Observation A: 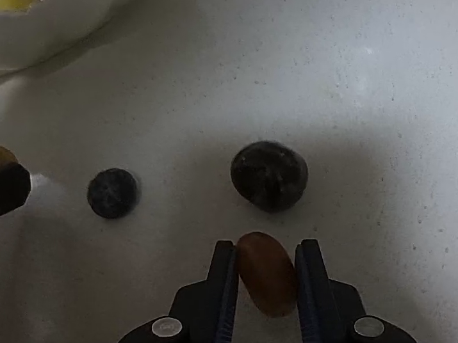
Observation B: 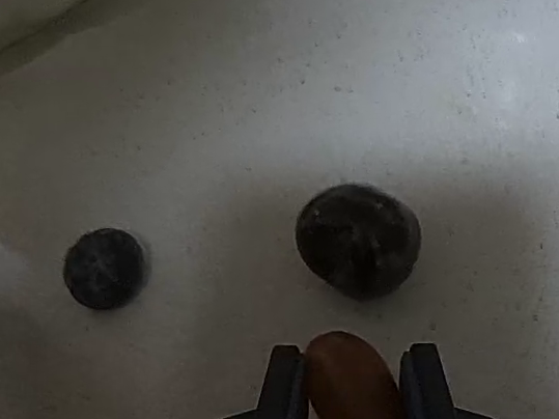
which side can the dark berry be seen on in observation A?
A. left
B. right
A
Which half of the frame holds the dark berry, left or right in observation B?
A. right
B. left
B
